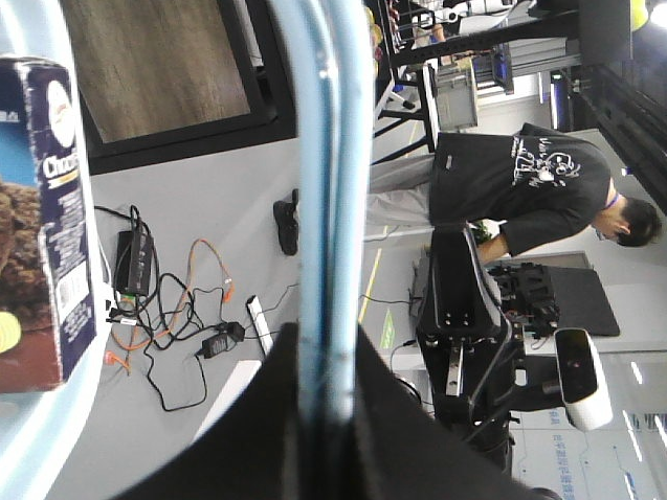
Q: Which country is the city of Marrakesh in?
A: Marrakesh is in Morocco.
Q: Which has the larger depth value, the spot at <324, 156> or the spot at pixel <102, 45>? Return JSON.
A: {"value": "spot at pixel <102, 45>"}
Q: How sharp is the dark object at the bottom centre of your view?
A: Blurry and out of focus
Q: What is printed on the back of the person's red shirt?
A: The shirt is black, with a white print.
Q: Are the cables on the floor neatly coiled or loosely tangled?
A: The cables are lying loosely tangled on the floor.
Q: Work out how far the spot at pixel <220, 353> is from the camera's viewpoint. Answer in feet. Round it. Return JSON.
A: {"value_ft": 6}
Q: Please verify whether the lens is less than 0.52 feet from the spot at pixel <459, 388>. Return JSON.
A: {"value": false}
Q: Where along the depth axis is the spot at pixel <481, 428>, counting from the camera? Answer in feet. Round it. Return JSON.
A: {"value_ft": 1}
